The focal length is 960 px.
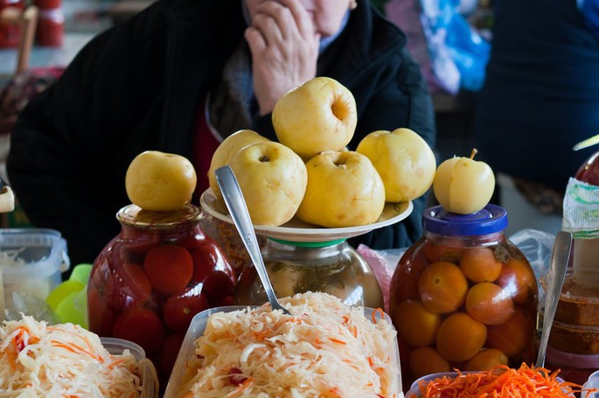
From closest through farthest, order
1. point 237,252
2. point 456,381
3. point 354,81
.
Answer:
point 456,381 < point 237,252 < point 354,81

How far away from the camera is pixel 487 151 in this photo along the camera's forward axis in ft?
13.1

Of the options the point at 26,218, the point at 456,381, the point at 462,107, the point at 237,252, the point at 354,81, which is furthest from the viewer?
the point at 462,107

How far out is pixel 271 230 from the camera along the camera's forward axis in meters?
1.38

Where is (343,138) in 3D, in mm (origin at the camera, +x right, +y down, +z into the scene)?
(69, -93, 1510)

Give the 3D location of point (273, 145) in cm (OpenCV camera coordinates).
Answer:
(-4, -8, 141)

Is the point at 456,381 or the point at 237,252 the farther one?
the point at 237,252

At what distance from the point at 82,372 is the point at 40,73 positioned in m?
2.53

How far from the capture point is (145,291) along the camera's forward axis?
1.48m

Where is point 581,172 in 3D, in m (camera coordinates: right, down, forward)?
(0.52, -0.05, 1.76)

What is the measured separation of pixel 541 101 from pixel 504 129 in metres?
0.21

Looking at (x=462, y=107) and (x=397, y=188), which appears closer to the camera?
(x=397, y=188)

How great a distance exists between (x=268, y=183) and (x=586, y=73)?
2661mm

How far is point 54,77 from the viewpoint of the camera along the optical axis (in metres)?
3.54

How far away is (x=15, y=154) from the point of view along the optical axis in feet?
8.91

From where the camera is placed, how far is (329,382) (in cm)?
111

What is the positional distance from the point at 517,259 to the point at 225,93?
133 cm

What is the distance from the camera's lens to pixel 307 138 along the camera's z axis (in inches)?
58.2

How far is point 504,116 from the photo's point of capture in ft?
12.8

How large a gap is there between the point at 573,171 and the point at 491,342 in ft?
8.14

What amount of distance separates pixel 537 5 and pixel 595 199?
2.35 m

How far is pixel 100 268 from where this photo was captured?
153cm

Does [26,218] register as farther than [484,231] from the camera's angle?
Yes
